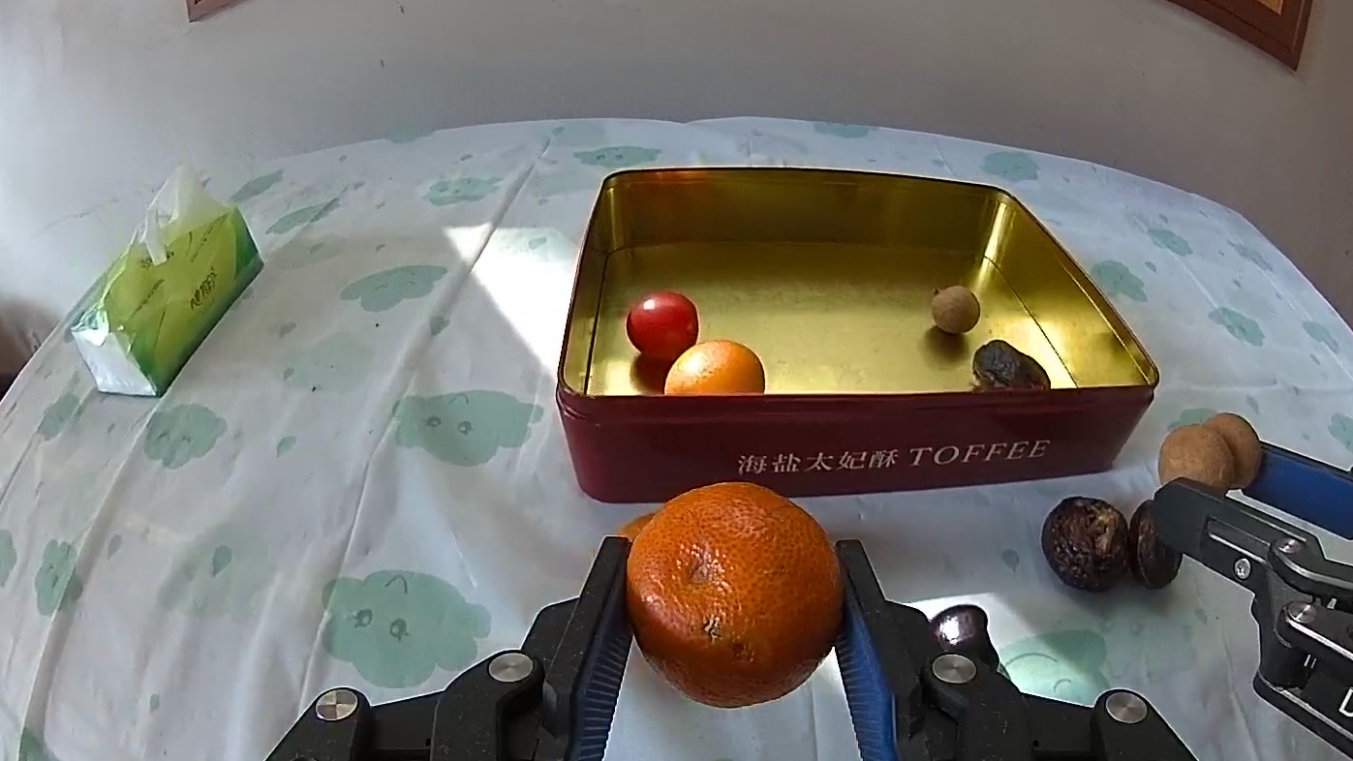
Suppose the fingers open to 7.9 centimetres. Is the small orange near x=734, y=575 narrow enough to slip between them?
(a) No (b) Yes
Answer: (b)
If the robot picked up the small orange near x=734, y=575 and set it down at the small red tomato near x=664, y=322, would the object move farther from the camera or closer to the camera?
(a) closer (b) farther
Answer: (b)
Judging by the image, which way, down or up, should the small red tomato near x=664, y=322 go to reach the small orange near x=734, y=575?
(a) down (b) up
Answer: (a)
